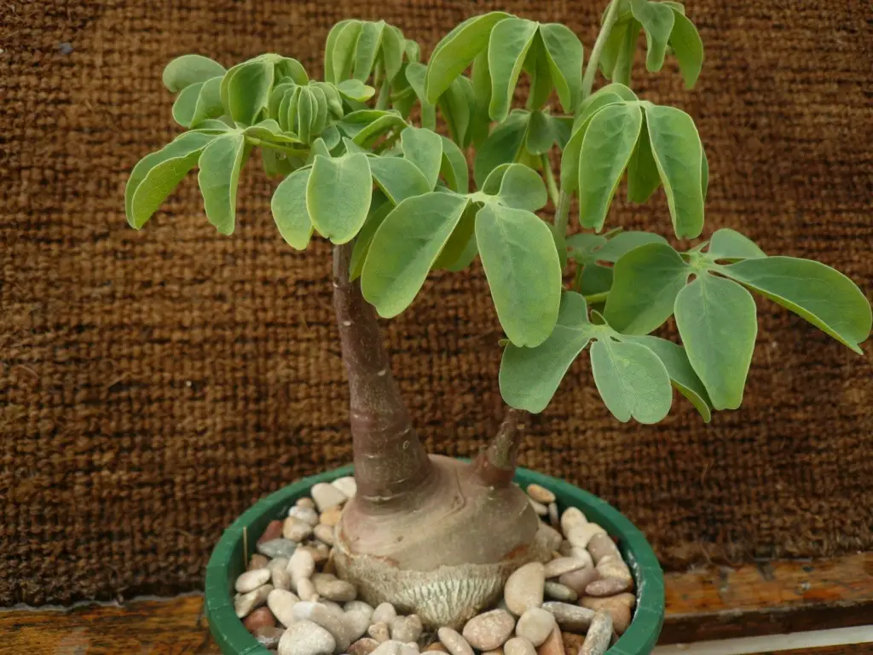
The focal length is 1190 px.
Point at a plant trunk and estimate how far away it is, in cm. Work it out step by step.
Location: (423, 496)
Edges: (336, 247), (475, 611)
Apparent size = sqrt((475 - 336)**2 + (611 - 247)**2) = 390 px
Actual size ~ 13.3 cm
Depth = focal length * actual size / apparent size = 1190 * 13.3 / 390 = 40.6 cm
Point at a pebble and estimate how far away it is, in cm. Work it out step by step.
Location: (570, 616)
Edges: (543, 605), (590, 623)
Apparent size = sqrt((590 - 543)**2 + (623 - 605)**2) = 50 px
Actual size ~ 1.7 cm
Depth = focal length * actual size / apparent size = 1190 * 1.7 / 50 = 40.5 cm
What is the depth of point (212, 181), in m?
0.329
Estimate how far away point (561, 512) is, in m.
0.466
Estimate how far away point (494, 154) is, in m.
0.389
